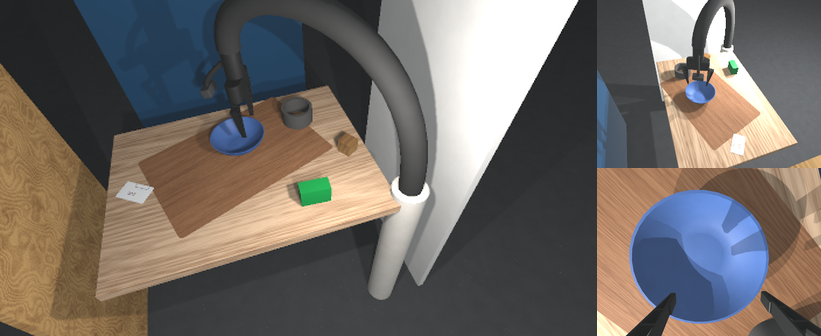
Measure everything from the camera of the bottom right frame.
Input: Of the surface at (601, 217) and the surface at (766, 326), which one is farther from the camera?
A) the surface at (766, 326)
B) the surface at (601, 217)
Output: A
Input: In this picture, how far from the camera is the surface at (753, 172)?
A) 15.4 centimeters
B) 26.1 centimeters
C) 9.1 centimeters
Output: A
Input: Are the camera and the bowl at (699, 255) separated by more than 30 centimeters?
A) Yes
B) No
Output: B
Input: What's the range from the camera to the surface at (811, 217)?
A) 4.0 centimeters
B) 16.7 centimeters
C) 8.2 centimeters
D) 2.0 centimeters
Output: B
